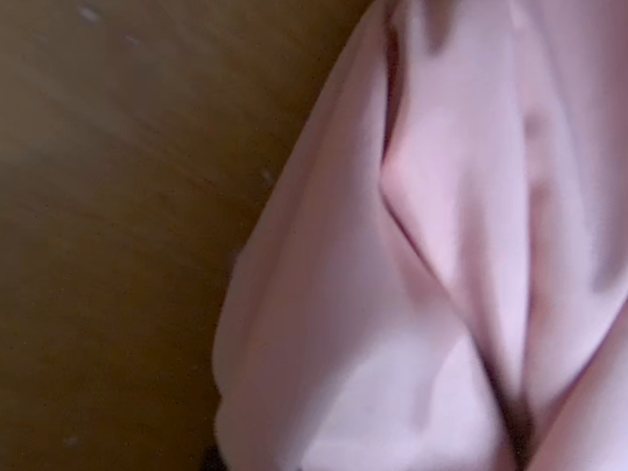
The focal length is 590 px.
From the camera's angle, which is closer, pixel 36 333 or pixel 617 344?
pixel 36 333

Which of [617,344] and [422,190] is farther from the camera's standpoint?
[617,344]

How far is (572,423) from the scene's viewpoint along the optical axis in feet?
0.444

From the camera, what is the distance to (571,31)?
13.7cm

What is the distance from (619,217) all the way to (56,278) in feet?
0.392

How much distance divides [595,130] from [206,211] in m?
0.087

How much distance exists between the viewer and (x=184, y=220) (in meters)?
0.135

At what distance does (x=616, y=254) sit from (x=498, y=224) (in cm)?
3.2

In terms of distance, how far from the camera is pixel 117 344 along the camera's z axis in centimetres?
13.0

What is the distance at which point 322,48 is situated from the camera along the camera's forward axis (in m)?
0.149

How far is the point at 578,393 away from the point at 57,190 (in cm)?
11.5

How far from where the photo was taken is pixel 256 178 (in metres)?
0.144

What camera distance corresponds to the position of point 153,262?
0.132 meters

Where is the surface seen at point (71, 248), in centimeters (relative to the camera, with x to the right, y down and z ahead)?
(-5.1, 0.2, 12.0)

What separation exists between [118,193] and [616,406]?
0.366 feet

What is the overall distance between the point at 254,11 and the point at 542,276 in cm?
8.3

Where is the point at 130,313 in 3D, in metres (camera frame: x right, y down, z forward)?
(-0.041, 0.016, 0.131)

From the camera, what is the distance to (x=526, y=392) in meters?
0.132

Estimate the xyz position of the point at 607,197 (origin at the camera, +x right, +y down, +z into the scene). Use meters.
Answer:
(0.062, -0.009, 0.137)

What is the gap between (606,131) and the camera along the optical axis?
13.6cm
